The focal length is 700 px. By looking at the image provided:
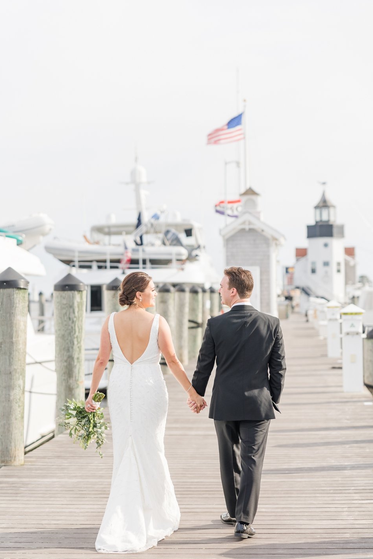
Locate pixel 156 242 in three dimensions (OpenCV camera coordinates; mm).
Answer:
(-1311, -1632, 30855)

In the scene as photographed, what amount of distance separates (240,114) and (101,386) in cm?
1929

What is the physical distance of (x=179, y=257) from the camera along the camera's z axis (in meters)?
26.7

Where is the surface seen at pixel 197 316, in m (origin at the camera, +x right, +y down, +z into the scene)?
(0.32, 1.07, 19.91)

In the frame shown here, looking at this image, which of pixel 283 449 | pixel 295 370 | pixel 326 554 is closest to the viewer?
pixel 326 554

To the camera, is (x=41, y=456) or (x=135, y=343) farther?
(x=41, y=456)

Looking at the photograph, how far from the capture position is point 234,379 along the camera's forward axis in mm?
4823

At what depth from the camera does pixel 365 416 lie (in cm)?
991

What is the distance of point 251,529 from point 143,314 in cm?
165

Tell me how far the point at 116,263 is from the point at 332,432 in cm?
1884

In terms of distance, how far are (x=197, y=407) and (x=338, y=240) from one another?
76692mm

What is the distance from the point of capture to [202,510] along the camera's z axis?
548 centimetres

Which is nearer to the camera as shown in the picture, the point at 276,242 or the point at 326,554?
the point at 326,554

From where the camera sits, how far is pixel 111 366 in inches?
470

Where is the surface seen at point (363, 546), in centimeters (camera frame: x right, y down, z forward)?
(115, 174, 455)

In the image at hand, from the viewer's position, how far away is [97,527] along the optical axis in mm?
5067

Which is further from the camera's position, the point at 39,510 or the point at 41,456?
the point at 41,456

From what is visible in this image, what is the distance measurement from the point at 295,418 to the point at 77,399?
3213mm

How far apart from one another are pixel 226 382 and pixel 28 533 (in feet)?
5.80

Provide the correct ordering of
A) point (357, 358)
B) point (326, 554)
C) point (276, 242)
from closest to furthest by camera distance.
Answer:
1. point (326, 554)
2. point (357, 358)
3. point (276, 242)

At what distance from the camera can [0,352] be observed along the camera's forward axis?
270 inches

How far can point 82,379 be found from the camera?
28.9 feet

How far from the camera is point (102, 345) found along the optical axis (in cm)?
490
